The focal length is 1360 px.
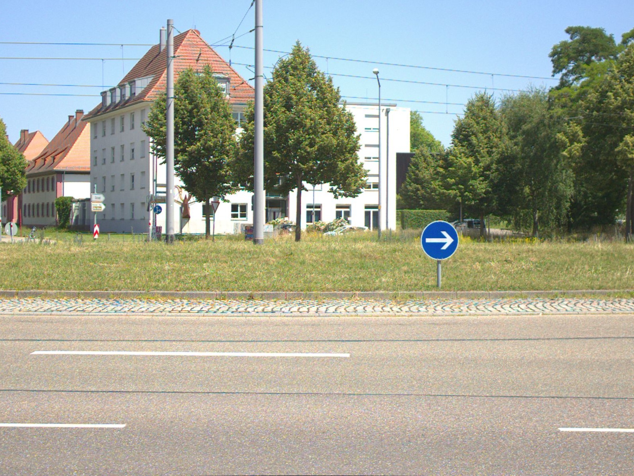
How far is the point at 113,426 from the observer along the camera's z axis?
30.1ft

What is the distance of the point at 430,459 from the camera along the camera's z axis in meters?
8.12

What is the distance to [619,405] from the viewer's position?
403 inches

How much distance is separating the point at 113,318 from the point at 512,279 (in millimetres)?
7036

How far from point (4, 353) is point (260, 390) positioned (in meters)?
3.60

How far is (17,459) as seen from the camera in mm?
8129

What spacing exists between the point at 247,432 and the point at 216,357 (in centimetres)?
406

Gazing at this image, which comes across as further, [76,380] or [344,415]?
[76,380]

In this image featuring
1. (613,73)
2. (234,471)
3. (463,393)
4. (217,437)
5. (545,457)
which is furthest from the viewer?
(613,73)

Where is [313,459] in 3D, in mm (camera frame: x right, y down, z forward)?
(-22, 1324, 8201)

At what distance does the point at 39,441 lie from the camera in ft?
28.5

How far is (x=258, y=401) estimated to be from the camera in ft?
33.9

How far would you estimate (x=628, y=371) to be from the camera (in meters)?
12.2

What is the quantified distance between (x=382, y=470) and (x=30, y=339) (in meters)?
7.65

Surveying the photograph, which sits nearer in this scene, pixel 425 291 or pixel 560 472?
pixel 560 472

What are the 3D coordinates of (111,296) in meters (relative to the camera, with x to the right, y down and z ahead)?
(-2.98, 0.84, 19.65)

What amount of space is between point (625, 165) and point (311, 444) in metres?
72.7

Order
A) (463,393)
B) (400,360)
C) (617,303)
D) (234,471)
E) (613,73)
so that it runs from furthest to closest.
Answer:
1. (613,73)
2. (617,303)
3. (400,360)
4. (463,393)
5. (234,471)

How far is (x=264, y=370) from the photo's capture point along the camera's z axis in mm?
12280

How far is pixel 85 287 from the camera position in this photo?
20.0 metres

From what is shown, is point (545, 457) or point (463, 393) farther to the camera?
point (463, 393)

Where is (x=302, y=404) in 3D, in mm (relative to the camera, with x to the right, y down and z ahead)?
(-107, 1253, 10291)

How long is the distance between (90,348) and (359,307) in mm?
5321
